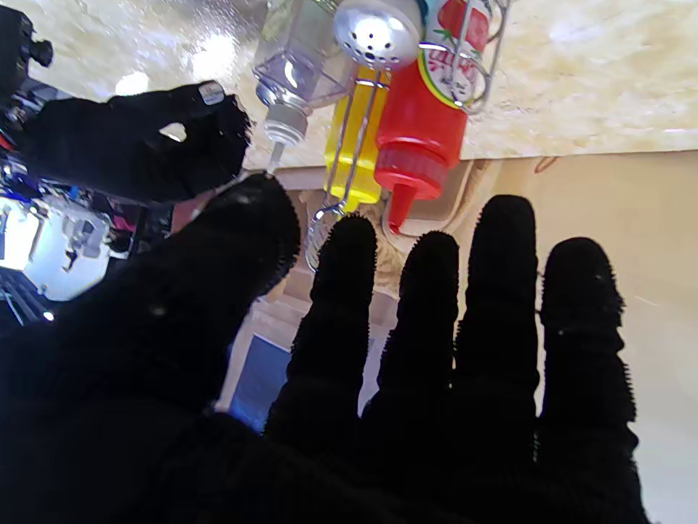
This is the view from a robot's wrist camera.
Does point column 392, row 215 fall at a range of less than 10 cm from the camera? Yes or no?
no
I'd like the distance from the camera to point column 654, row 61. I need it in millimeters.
around 250 mm
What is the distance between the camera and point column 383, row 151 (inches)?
around 8.3 in
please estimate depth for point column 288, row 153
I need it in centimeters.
around 70.1 cm
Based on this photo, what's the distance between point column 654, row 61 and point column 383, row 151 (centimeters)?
around 20.3 cm
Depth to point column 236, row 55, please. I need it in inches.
around 16.0 in
